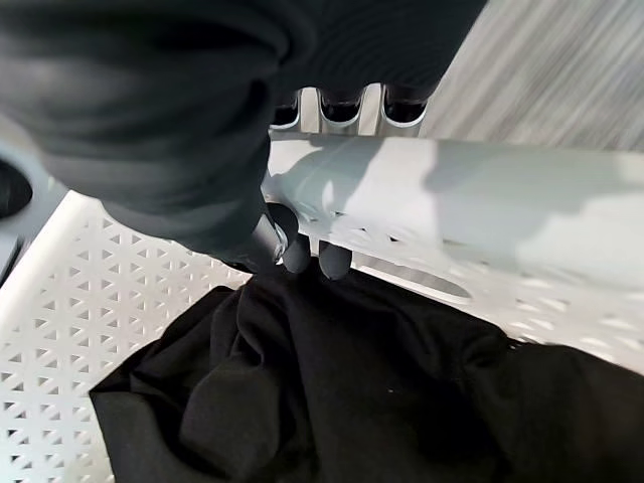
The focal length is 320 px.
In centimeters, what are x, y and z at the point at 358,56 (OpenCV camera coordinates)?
(1.0, -3.9, 6.2)

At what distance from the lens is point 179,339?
19.3cm

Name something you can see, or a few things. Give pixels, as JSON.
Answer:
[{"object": "black garment", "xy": [382, 383]}]

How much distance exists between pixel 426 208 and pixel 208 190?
4.9 cm

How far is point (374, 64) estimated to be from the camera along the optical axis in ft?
0.218

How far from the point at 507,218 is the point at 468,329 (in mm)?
99

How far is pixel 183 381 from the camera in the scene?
18.0 centimetres

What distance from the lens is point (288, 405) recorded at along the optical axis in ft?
0.492

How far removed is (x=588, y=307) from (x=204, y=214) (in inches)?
3.49

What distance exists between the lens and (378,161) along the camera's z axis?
0.085 m

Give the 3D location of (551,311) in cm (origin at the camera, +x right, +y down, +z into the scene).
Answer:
(6.8, 1.6, 8.9)

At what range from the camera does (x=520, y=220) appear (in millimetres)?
64

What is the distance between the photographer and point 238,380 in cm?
15.6

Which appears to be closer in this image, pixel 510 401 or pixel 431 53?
pixel 431 53

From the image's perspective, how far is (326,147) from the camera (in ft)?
0.316

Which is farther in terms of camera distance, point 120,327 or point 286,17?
point 120,327

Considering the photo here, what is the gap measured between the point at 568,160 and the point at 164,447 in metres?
0.186

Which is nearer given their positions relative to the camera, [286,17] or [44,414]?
[286,17]
